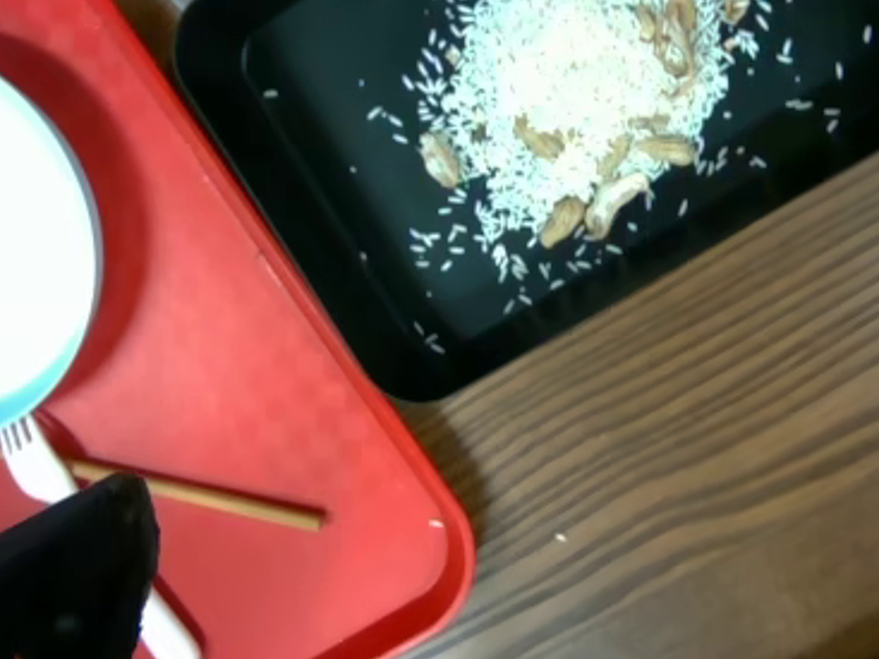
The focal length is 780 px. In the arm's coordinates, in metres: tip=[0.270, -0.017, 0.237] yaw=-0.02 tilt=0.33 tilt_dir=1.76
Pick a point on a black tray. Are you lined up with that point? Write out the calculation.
Black tray: at (291, 34)
Going straight down, the gripper lands at: (568, 247)
Offset right in the picture: about -0.123 m
Offset up in the picture: about 0.092 m
Picture right, in the arm's axes = (cos(yaw), sin(yaw)) = (cos(-0.02), sin(-0.02)) = (1.000, -0.020)
Picture up, in the arm's axes = (-sin(yaw), cos(yaw)) = (0.020, 1.000)
Move = offset right * picture right + offset up * picture up = -0.123 * (1.000, -0.020) + 0.092 * (0.020, 1.000) = (-0.121, 0.094) m
Goal = tip + move = (0.270, -0.017) + (-0.121, 0.094) = (0.149, 0.077) m
Distance to move = sqrt((-0.121)^2 + 0.094^2) = 0.153 m
Lined up (within 0.02 m)? 0.153 >= 0.02, so no
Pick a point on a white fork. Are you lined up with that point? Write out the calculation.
White fork: at (37, 468)
Going straight down, the gripper lands at: (568, 247)
Offset right in the picture: about -0.250 m
Offset up in the picture: about -0.110 m
Picture right, in the arm's axes = (cos(yaw), sin(yaw)) = (cos(-0.02), sin(-0.02)) = (1.000, -0.020)
Picture up, in the arm's axes = (-sin(yaw), cos(yaw)) = (0.020, 1.000)
Move = offset right * picture right + offset up * picture up = -0.250 * (1.000, -0.020) + (-0.110) * (0.020, 1.000) = (-0.252, -0.105) m
Goal = tip + move = (0.270, -0.017) + (-0.252, -0.105) = (0.018, -0.122) m
Distance to move = sqrt((-0.252)^2 + (-0.105)^2) = 0.273 m
Lined up (within 0.02 m)? 0.273 >= 0.02, so no
